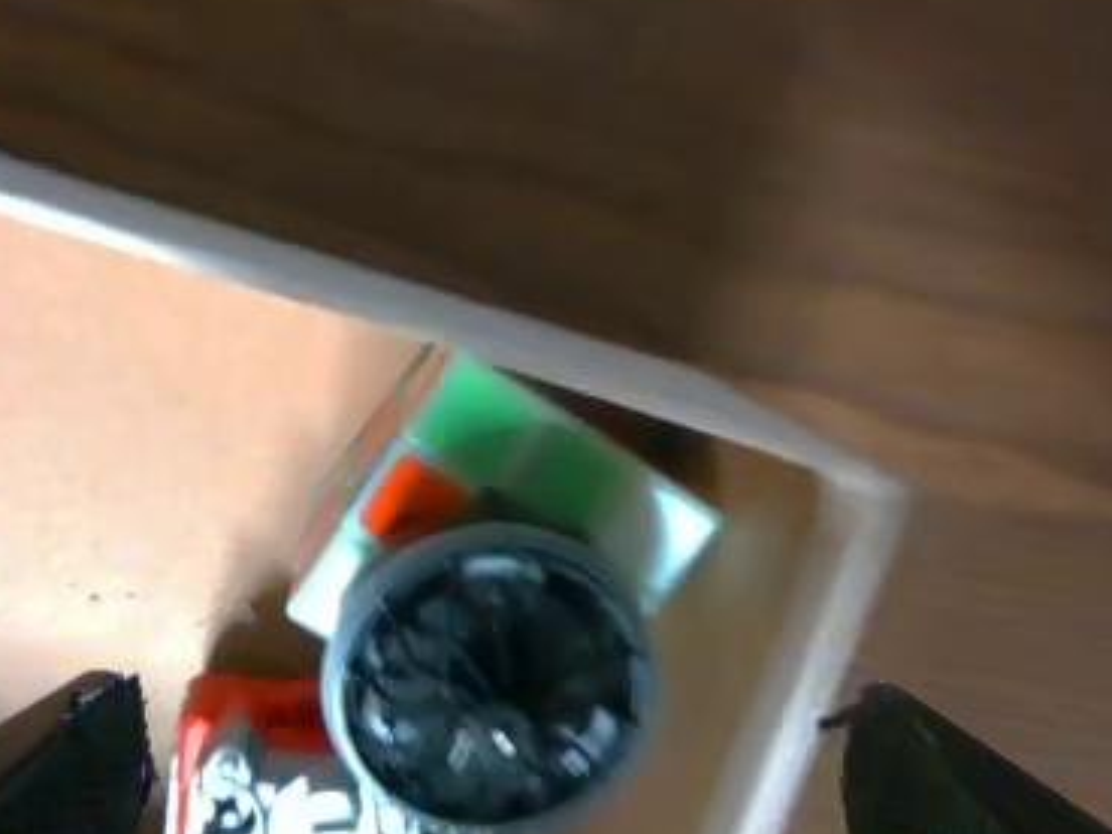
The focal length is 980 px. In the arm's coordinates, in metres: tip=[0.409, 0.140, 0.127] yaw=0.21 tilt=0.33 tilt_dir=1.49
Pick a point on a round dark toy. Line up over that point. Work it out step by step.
Round dark toy: pixel (491, 681)
Where the gripper would land: (450, 590)
Gap right in the picture ≈ 0.006 m
Gap up in the picture ≈ -0.015 m
Picture right, in the arm's axes = (cos(yaw), sin(yaw)) = (cos(0.21), sin(0.21)) = (0.978, 0.208)
Picture up, in the arm's axes = (-sin(yaw), cos(yaw)) = (-0.208, 0.978)
Move = gap right × picture right + gap up × picture up = 0.006 × (0.978, 0.208) + (-0.015) × (-0.208, 0.978) = (0.009, -0.013) m
Goal = tip + move = (0.409, 0.140) + (0.009, -0.013) = (0.418, 0.127) m
Length of the move = √(0.009² + (-0.013)²) = 0.016 m
Lined up already (within 0.02 m)? 0.016 < 0.02, so yes
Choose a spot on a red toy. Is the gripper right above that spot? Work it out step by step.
Red toy: pixel (318, 832)
Where the gripper would land: (450, 590)
Gap right in the picture ≈ -0.022 m
Gap up in the picture ≈ -0.055 m
Picture right, in the arm's axes = (cos(yaw), sin(yaw)) = (cos(0.21), sin(0.21)) = (0.978, 0.208)
Picture up, in the arm's axes = (-sin(yaw), cos(yaw)) = (-0.208, 0.978)
Move = gap right × picture right + gap up × picture up = -0.022 × (0.978, 0.208) + (-0.055) × (-0.208, 0.978) = (-0.010, -0.058) m
Goal = tip + move = (0.409, 0.140) + (-0.010, -0.058) = (0.399, 0.082) m
Length of the move = √((-0.010)² + (-0.058)²) = 0.059 m
Lined up (within 0.02 m)? 0.059 ≥ 0.02, so no
